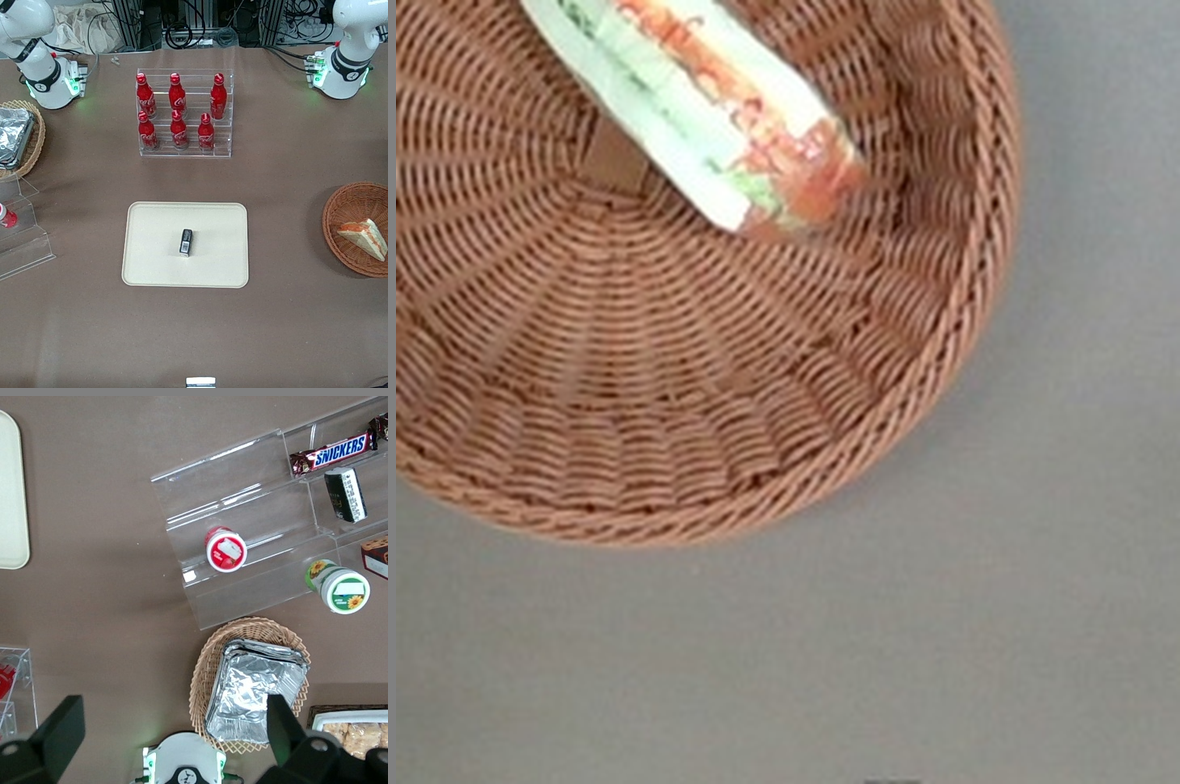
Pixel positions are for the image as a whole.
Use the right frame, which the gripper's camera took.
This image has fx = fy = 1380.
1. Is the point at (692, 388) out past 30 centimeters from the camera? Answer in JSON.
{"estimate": true}
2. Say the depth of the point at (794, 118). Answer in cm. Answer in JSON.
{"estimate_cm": 42}
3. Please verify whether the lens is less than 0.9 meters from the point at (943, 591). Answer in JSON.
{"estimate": true}
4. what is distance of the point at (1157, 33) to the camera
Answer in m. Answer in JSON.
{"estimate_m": 0.54}
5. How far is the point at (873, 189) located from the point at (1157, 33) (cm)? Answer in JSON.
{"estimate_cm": 13}
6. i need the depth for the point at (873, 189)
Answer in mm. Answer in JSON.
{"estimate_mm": 546}
